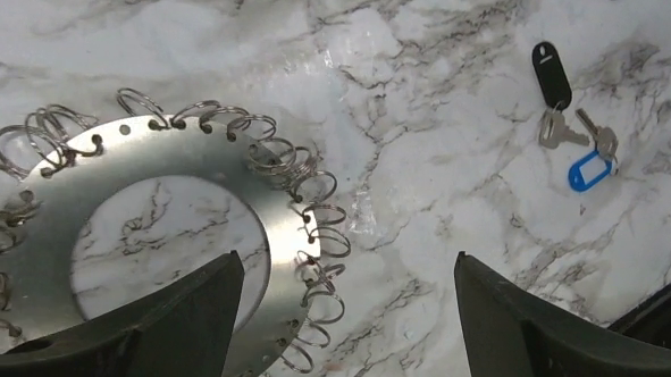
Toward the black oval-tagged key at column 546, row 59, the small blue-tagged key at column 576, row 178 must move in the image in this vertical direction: up.
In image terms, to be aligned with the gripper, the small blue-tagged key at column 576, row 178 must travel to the left.
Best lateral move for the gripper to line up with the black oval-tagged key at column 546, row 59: right.
